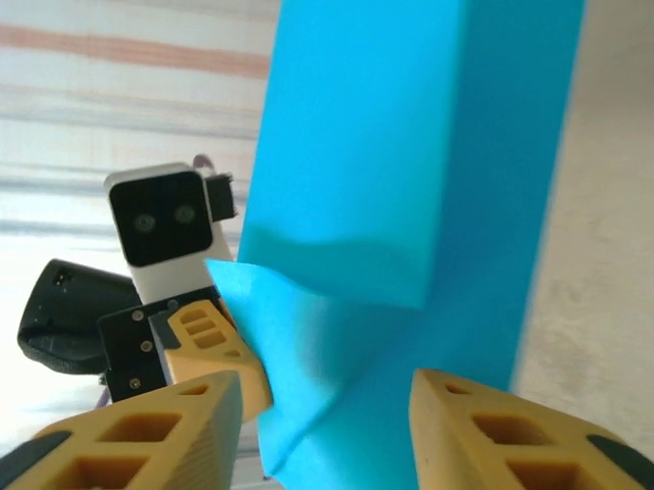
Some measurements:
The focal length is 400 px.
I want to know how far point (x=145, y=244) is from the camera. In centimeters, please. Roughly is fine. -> 19 centimeters
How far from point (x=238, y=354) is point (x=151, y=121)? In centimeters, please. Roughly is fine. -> 62 centimeters
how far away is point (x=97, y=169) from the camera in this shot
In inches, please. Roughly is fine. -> 26 inches
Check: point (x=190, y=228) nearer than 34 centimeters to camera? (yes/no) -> yes
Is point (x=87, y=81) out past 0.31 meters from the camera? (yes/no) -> yes
